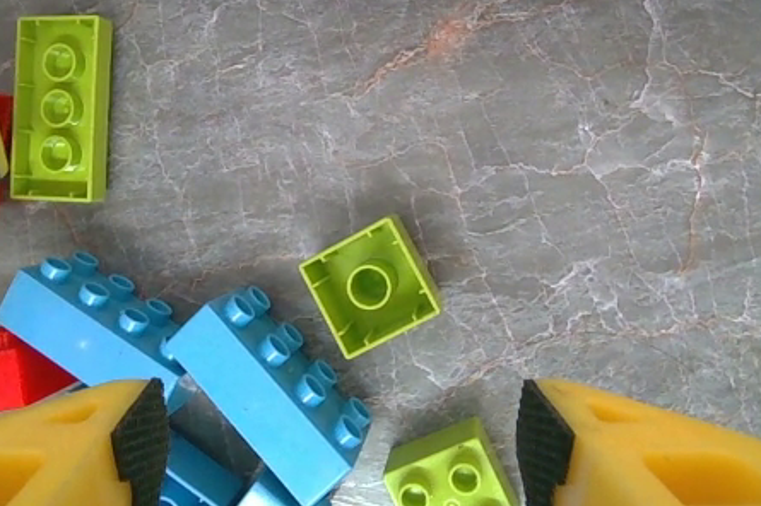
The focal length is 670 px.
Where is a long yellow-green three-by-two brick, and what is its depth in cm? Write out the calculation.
Pixel: (64, 52)
Edges: (57, 201), (65, 16)
Size in pixels = sqrt((65 - 57)^2 + (201 - 16)^2) = 185 px
Real size: about 6.5 cm
Depth = focal length * real size / size in pixels = 670 * 6.5 / 185 = 23.5 cm
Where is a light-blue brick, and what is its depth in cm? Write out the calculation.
Pixel: (281, 399)
Edges: (202, 308), (348, 473)
Size in pixels = sqrt((348 - 202)^2 + (473 - 308)^2) = 220 px
Real size: about 6.3 cm
Depth = focal length * real size / size in pixels = 670 * 6.3 / 220 = 19.2 cm
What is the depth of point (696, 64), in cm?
20.1
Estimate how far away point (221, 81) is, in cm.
23.2
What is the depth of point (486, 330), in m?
0.212
